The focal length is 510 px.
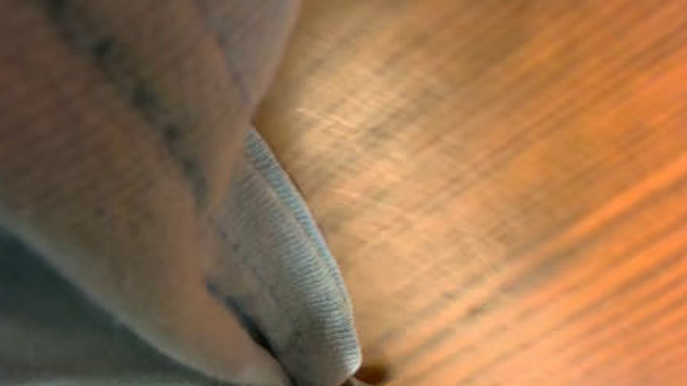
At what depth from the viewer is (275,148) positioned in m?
0.066

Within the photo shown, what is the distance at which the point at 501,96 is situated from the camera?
0.070 meters

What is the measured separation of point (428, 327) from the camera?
0.100 metres

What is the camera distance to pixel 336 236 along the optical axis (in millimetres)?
78

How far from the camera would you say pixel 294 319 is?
8.5 centimetres

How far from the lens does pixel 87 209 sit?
6.1 centimetres

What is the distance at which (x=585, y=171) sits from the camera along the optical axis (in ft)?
0.278

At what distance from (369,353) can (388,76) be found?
0.059 m

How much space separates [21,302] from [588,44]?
8.4cm

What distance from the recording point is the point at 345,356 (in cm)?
9.2

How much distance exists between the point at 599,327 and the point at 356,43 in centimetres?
9.6

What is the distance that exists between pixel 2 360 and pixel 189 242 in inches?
1.35

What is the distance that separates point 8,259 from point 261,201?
34 millimetres

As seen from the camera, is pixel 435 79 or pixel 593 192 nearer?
pixel 435 79

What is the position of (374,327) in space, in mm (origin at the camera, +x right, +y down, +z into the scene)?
(6, 25, 95)

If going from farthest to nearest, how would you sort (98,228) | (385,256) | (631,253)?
(631,253) > (385,256) > (98,228)

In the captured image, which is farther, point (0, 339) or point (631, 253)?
point (631, 253)

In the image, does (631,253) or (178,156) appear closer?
(178,156)

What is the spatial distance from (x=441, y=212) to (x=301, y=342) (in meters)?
0.033

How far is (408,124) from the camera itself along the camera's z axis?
0.225ft

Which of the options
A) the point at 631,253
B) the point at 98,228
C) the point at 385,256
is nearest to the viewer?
the point at 98,228

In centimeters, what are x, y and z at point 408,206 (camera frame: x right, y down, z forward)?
(1.0, 0.2, 7.8)

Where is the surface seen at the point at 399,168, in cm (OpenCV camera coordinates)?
(0.8, -0.3, 7.3)
